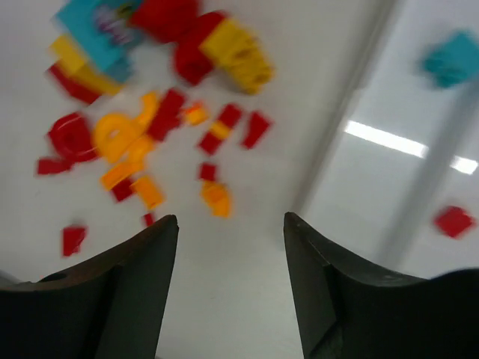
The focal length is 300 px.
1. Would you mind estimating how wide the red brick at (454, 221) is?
About 0.023 metres, judging by the image.
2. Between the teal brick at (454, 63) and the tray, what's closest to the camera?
The teal brick.
